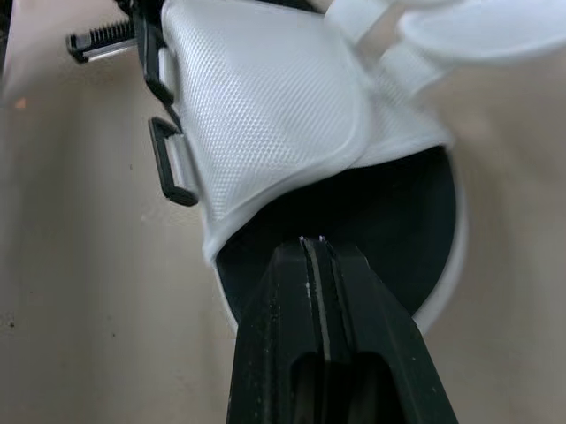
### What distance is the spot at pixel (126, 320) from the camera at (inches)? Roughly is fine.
Approximately 7 in.

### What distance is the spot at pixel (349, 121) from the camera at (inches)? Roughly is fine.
Approximately 4 in.

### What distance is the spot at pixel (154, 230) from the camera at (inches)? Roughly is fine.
Approximately 8 in.

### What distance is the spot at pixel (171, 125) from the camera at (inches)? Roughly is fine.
Approximately 5 in.

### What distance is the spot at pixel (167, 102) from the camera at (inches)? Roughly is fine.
Approximately 5 in.

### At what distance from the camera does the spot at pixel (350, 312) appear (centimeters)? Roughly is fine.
It's roughly 6 cm from the lens.

